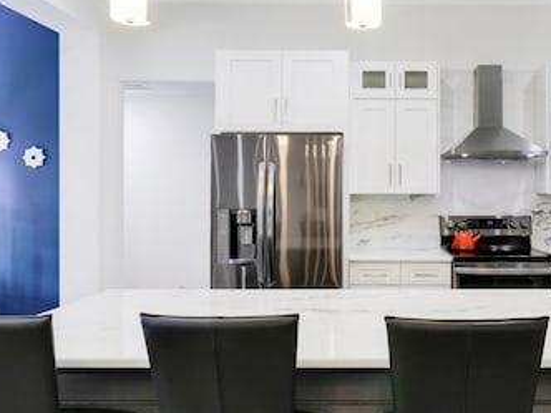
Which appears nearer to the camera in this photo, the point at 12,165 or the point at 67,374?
the point at 67,374

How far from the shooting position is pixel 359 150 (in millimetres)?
4397

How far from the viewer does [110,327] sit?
209 cm

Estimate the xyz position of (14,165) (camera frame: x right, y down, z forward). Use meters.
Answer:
(-2.14, -0.35, 5.33)

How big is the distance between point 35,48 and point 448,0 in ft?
11.3

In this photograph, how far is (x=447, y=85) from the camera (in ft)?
15.2

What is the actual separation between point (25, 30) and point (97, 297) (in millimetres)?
3463

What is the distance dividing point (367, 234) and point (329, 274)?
89cm

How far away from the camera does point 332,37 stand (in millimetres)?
4675

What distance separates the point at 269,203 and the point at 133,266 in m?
3.34

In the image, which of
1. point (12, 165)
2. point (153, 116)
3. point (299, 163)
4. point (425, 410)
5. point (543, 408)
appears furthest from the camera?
point (153, 116)

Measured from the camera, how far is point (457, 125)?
4622mm

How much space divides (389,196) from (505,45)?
1543 mm

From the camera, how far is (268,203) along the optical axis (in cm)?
404

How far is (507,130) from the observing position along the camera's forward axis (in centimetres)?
430

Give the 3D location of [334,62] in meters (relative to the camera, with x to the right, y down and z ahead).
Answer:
(0.43, -1.04, 4.22)

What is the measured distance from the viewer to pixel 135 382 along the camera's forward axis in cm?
198

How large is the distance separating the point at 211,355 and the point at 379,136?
3.19 m

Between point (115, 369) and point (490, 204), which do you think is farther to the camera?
point (490, 204)

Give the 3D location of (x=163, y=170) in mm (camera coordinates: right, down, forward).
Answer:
(-1204, -407, 6812)

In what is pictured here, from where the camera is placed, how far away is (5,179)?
5.34 metres

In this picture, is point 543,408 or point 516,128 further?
point 516,128

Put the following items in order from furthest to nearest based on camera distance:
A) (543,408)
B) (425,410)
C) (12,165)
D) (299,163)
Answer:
(12,165)
(299,163)
(543,408)
(425,410)
